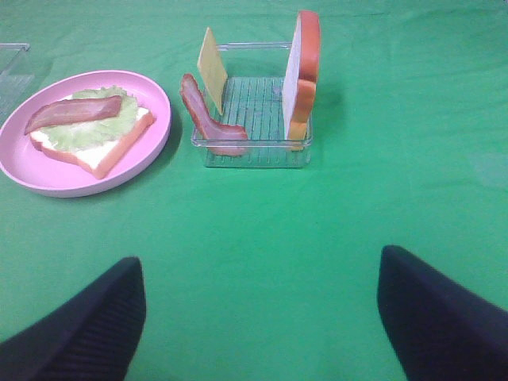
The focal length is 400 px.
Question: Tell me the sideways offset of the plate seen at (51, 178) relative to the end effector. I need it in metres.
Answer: 0.231 m left, more or less.

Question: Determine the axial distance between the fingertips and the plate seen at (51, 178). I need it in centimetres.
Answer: Estimated 34.1 cm.

